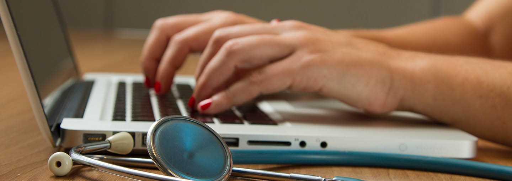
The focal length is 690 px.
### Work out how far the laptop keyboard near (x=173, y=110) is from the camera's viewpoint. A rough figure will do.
approx. 16 inches

